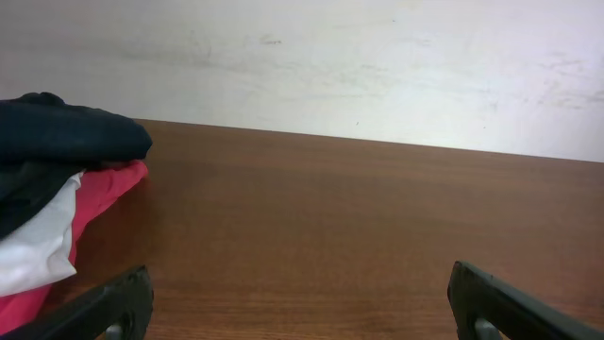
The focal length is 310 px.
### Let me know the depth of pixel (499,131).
approximately 639 millimetres

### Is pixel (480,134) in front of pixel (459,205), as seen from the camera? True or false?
false

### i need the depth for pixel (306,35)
approximately 545 millimetres

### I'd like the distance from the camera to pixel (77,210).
approximately 302 millimetres

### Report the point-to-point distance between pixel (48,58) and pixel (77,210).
approximately 435 millimetres

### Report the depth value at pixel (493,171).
approximately 582 millimetres

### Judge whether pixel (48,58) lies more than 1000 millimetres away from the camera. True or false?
false

